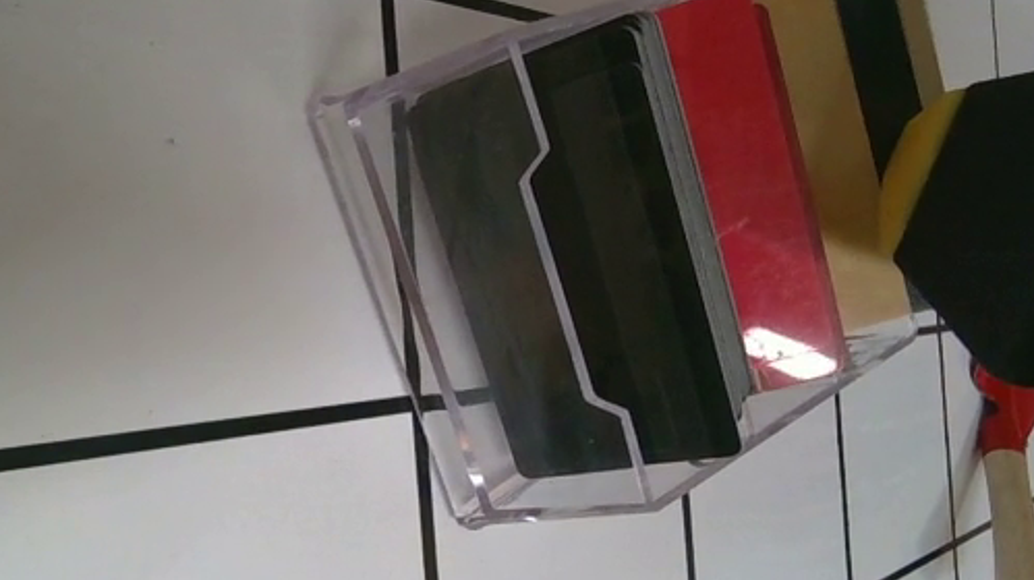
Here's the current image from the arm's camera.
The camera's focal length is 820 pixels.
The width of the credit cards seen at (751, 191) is 0.100 m.
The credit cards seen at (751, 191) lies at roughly 0.179 m from the camera.
